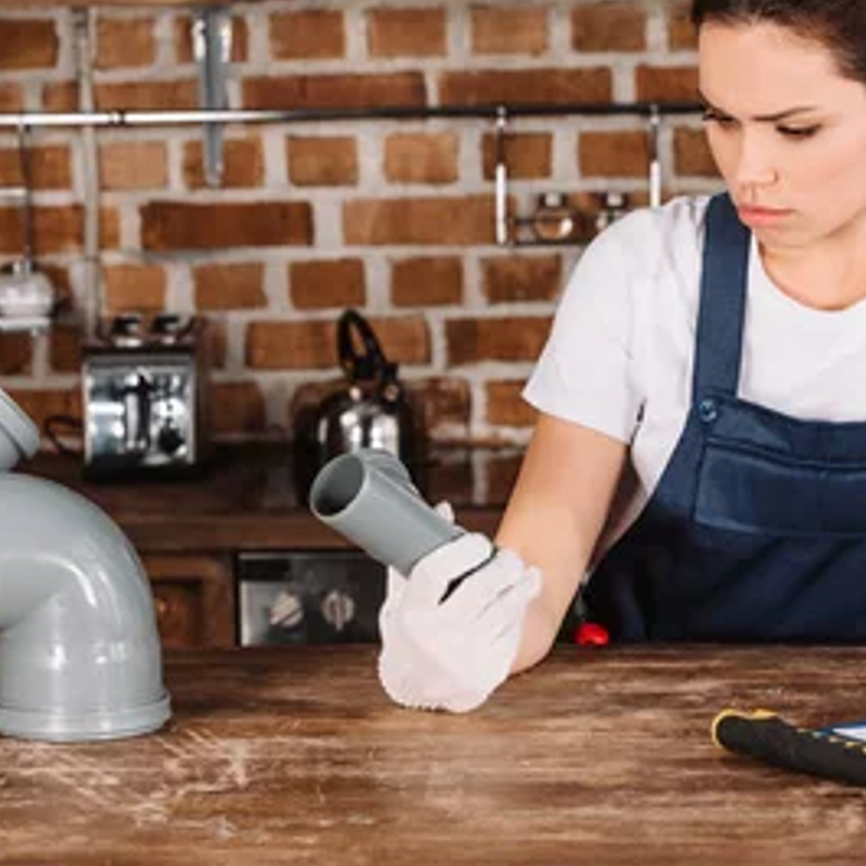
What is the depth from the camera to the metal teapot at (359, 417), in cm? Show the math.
Edges: (356, 310), (301, 501)
Actual size across the line of sight: about 28.4 cm
Size in the image = sqrt((356 - 301)^2 + (501 - 310)^2) = 199 px
Focal length: about 2660 px
Distance = focal length * actual size / size in the image = 2660 * 28.4 / 199 = 379.6 cm
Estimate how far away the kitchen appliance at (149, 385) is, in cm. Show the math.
Edges: (138, 314), (138, 475)
Actual size across the line of sight: about 23.7 cm
Size in the image = 475 - 314 = 161 px
Distance = focal length * actual size / size in the image = 2660 * 23.7 / 161 = 391.6 cm
